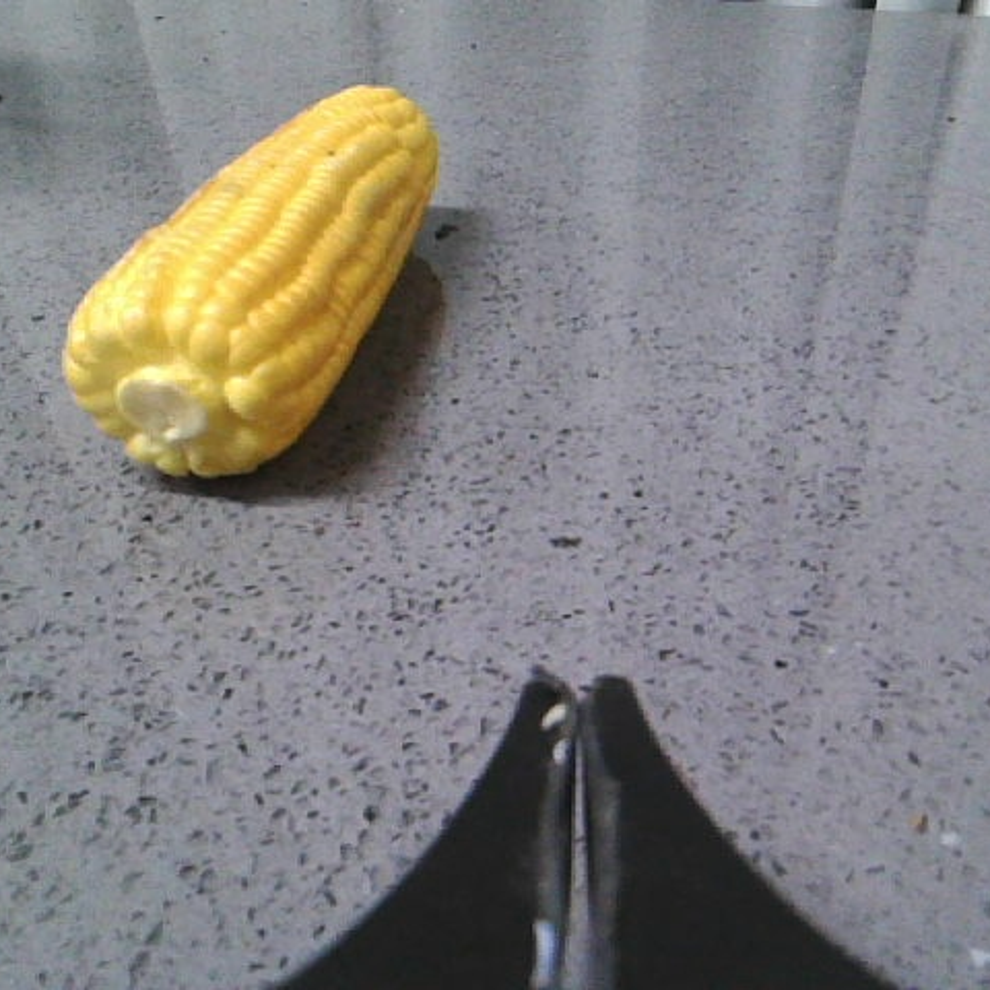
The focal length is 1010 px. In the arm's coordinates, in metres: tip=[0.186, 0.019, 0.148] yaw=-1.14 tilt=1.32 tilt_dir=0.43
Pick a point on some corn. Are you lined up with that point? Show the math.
Corn: pixel (252, 279)
Where the gripper would land, going straight down: (585, 938)
Error right in the picture ≈ -0.063 m
Error up in the picture ≈ 0.108 m
Picture right, in the arm's axes = (cos(yaw), sin(yaw)) = (cos(-1.14), sin(-1.14)) = (0.418, -0.909)
Picture up, in the arm's axes = (-sin(yaw), cos(yaw)) = (0.909, 0.418)
Move = error right · picture right + error up · picture up = -0.063 · (0.418, -0.909) + 0.108 · (0.909, 0.418) = (0.072, 0.102) m
Goal = tip + move = (0.186, 0.019) + (0.072, 0.102) = (0.258, 0.121) m
Length of the move = √(0.072² + 0.102²) = 0.125 m
Lined up (within 0.02 m)? 0.125 ≥ 0.02, so no
